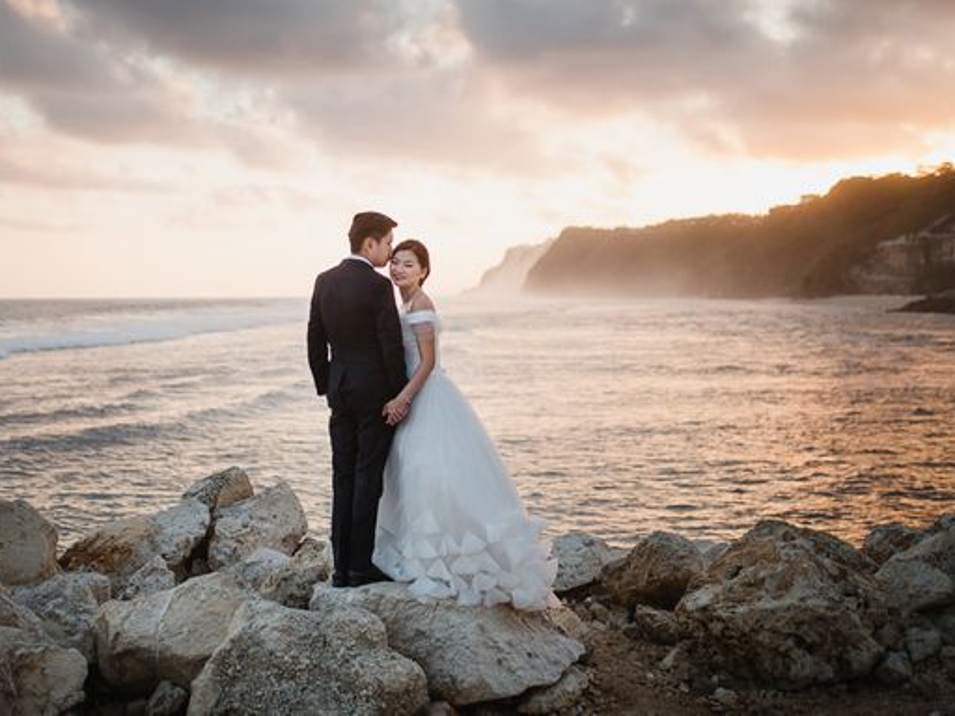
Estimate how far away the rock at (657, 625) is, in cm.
546.1
